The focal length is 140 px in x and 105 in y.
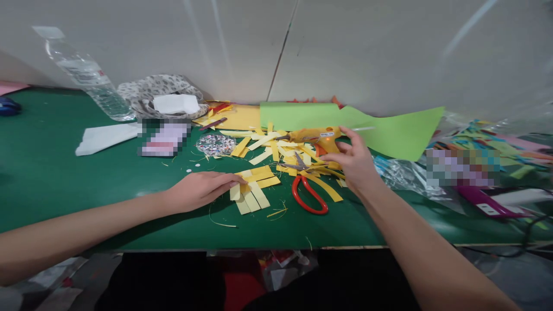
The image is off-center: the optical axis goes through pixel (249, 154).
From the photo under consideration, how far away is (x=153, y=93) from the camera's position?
422 millimetres

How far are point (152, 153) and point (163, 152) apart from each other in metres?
0.026

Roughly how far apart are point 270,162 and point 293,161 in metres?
0.059

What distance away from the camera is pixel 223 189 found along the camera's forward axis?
0.231 meters

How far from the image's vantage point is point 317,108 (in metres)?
0.514

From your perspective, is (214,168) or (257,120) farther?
(257,120)

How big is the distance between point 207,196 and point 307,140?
0.679ft

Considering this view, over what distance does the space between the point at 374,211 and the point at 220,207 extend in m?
0.232

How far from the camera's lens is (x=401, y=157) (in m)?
0.397

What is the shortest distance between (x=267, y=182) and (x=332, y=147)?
15.0cm

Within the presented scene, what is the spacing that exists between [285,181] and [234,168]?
11.9 centimetres

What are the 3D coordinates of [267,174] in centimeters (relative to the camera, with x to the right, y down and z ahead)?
(4.1, 5.9, 30.1)

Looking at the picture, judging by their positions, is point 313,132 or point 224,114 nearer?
point 313,132

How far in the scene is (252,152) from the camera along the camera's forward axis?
35.0 cm

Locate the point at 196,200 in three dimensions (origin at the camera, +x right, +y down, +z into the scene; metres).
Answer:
(-0.080, 0.092, 0.206)

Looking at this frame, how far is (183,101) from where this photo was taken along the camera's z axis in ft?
1.410

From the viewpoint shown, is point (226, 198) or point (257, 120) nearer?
point (226, 198)

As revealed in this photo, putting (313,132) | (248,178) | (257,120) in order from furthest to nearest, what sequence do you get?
(257,120)
(248,178)
(313,132)

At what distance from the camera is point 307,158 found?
0.354m

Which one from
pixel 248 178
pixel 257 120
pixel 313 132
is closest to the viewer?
pixel 313 132

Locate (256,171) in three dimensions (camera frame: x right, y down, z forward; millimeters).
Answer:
(18, 51, 304)

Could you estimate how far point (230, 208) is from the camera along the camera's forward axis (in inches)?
9.44

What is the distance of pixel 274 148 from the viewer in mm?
347
